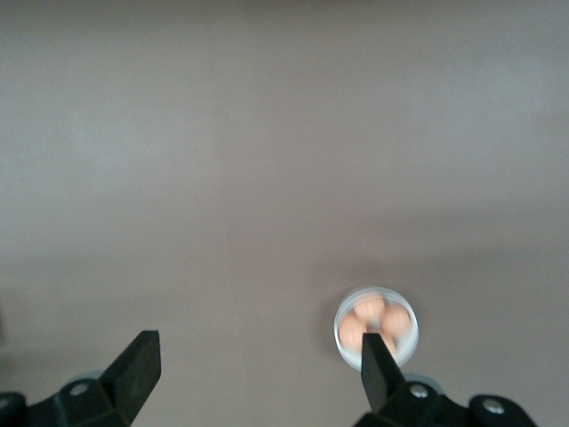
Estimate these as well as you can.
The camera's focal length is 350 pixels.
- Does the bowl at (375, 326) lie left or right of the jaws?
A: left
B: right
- B
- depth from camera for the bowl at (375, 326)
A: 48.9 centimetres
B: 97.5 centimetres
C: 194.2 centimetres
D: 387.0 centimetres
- A
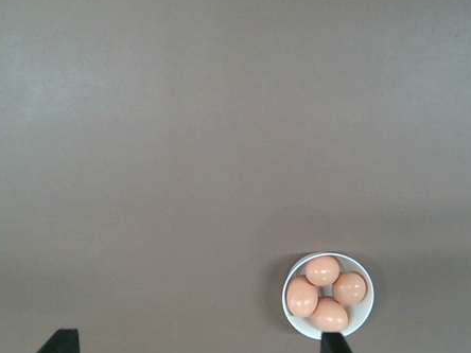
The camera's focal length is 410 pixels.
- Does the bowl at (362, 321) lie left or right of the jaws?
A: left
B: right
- B
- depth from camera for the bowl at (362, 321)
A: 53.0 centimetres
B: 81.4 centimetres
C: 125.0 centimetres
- A
